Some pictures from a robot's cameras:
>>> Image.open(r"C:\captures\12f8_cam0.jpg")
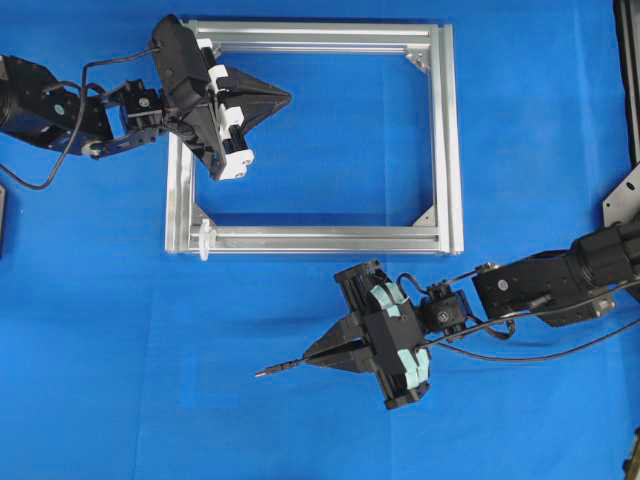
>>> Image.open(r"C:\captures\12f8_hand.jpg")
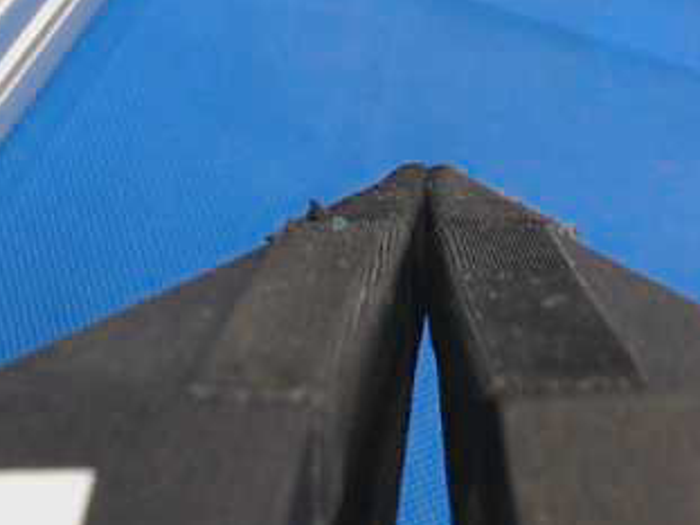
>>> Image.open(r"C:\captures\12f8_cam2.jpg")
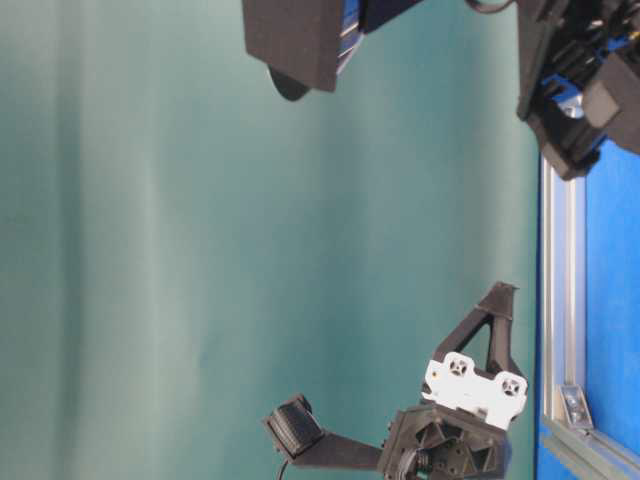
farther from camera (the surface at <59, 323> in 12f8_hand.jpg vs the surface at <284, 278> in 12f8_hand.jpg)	The surface at <59, 323> in 12f8_hand.jpg
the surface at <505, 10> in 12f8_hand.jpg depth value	0.303 m
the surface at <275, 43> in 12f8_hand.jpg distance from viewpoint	0.297 m
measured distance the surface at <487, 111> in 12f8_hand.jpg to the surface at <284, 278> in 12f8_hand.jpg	0.186 m
